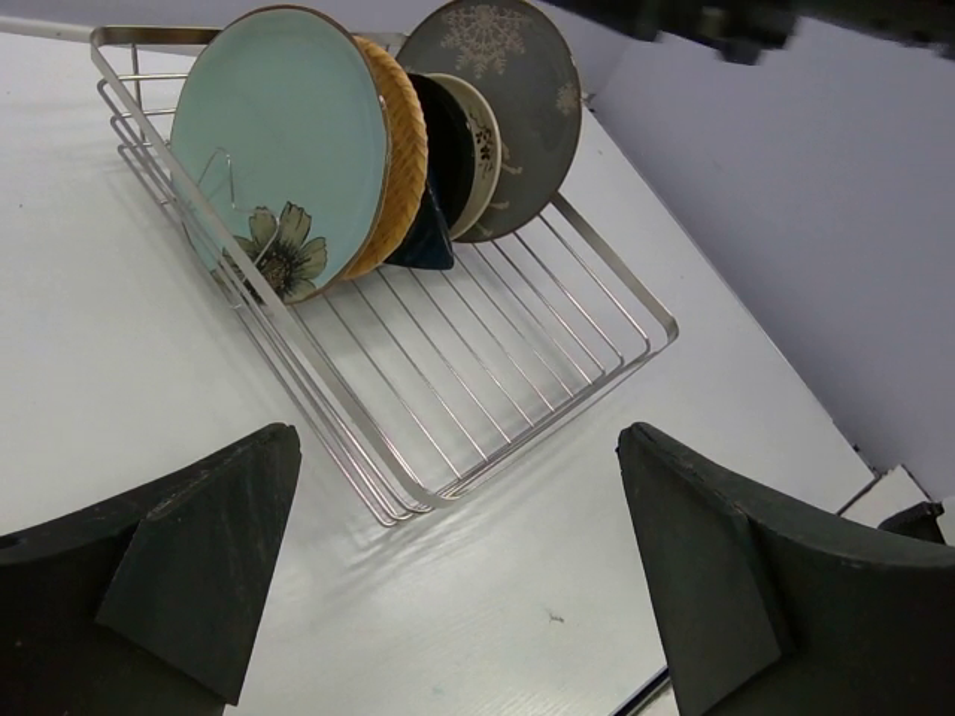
The left/right gap between the gripper fingers and the rack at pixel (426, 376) measures 4.0 cm left.
To be level with the teal plate at pixel (279, 112), the gripper must still advance 30.4 cm.
Compared with the fingertips, the teal plate at pixel (279, 112) sits off to the side by 13.2 cm left.
The approach depth from the fingertips to the rack is about 22.1 cm.
